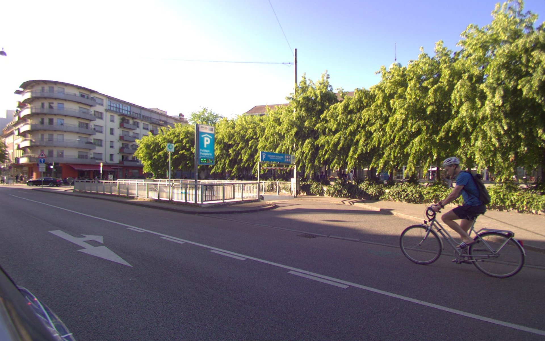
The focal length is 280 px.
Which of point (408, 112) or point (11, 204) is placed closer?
point (408, 112)

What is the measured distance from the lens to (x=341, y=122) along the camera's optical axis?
17441mm

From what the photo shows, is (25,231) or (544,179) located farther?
(544,179)

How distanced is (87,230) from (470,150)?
1425cm

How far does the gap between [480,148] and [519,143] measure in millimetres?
1393

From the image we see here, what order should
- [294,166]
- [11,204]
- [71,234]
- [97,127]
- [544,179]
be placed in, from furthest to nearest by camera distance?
[97,127]
[294,166]
[11,204]
[544,179]
[71,234]

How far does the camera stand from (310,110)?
787 inches

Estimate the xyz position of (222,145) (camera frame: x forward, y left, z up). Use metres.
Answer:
(28.76, 4.67, 2.40)

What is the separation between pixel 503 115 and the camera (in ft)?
32.7

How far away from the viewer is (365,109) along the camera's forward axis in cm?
1575

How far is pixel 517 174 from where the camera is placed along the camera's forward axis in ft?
14.0

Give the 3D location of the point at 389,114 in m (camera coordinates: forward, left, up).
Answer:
(14.94, -6.38, 2.83)

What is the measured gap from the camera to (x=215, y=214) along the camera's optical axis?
11864 mm

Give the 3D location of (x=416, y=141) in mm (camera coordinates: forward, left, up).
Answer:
(12356, -6468, 1172)

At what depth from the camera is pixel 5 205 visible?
1505cm

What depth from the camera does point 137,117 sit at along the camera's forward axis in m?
69.9

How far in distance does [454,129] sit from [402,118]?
237 centimetres

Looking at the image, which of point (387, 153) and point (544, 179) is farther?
point (387, 153)

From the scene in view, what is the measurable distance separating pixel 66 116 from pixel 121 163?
588 inches

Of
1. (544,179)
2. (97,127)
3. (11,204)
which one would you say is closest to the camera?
(544,179)

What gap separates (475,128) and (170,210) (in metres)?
13.8

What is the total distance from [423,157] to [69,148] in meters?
59.6

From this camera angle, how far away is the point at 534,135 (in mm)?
10115
